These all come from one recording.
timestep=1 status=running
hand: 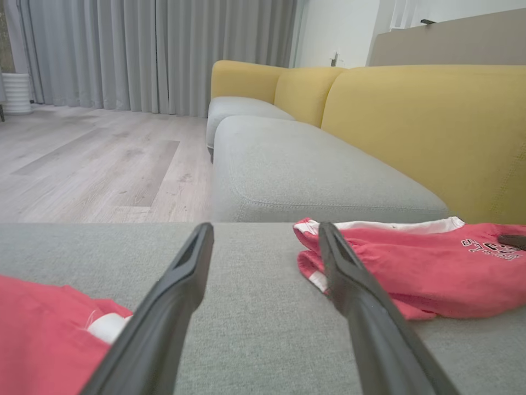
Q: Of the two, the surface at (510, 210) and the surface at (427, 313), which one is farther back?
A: The surface at (510, 210).
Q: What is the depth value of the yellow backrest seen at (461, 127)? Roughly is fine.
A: About 0.69 metres.
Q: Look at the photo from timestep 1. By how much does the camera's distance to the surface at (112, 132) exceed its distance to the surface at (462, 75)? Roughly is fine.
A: About 1.47 metres.
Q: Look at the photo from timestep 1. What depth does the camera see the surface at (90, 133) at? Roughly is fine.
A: About 2.09 metres.
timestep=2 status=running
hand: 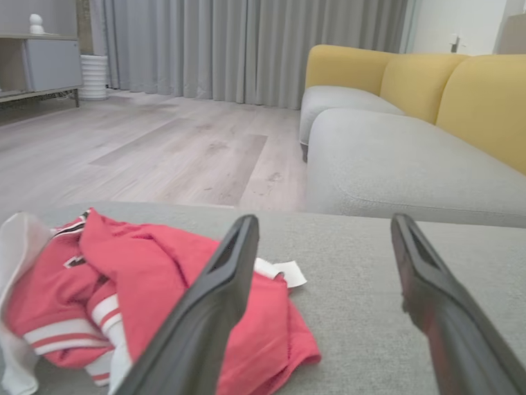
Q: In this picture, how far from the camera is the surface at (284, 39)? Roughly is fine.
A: About 3.37 metres.
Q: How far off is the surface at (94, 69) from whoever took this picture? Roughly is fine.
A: About 2.93 metres.
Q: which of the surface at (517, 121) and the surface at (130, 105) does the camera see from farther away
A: The surface at (130, 105).
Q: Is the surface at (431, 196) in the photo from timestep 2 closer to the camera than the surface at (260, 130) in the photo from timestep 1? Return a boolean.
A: True
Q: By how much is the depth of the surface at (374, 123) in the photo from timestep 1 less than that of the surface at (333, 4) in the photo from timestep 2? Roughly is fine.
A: 2.14 metres.
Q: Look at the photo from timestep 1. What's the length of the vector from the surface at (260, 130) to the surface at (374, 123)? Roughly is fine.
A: About 0.45 metres.
